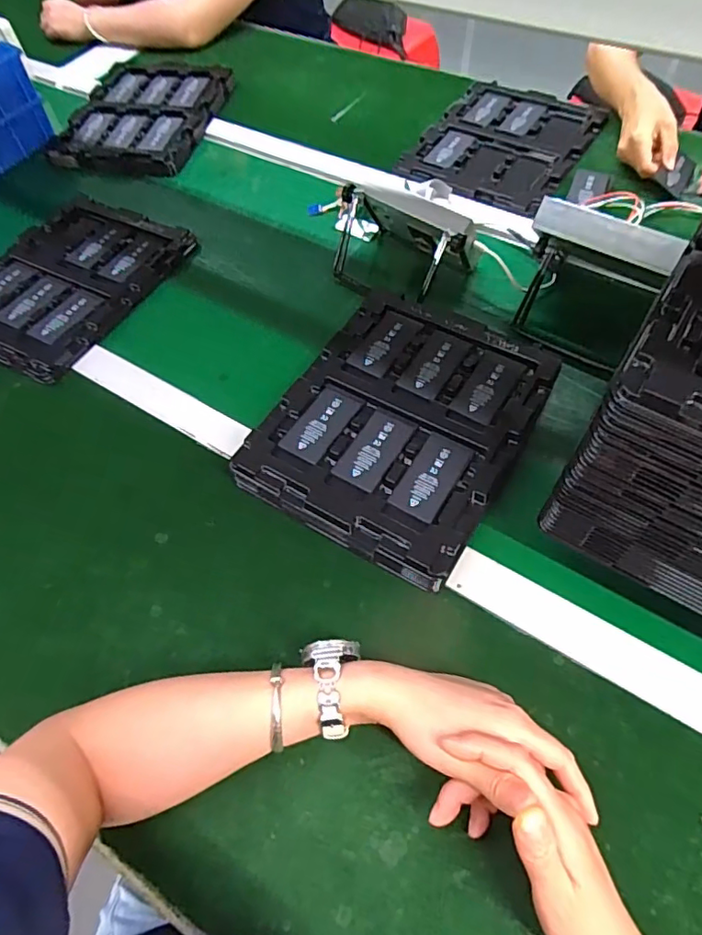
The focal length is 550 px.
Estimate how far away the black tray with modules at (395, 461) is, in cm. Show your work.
Edges: (469, 320), (341, 546)
Actual size ≈ 25.4 cm
Size in pixels = √((469 - 341)² + (546 - 320)²) = 260 px
Distance = focal length · actual size / size in pixels = 550 · 25.4 / 260 = 53.7 cm
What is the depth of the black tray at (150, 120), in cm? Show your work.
Edges: (46, 155), (231, 72)
Actual size ≈ 32.7 cm
Size in pixels = √((231 - 46)² + (155 - 72)²) = 203 px
Distance = focal length · actual size / size in pixels = 550 · 32.7 / 203 = 88.6 cm
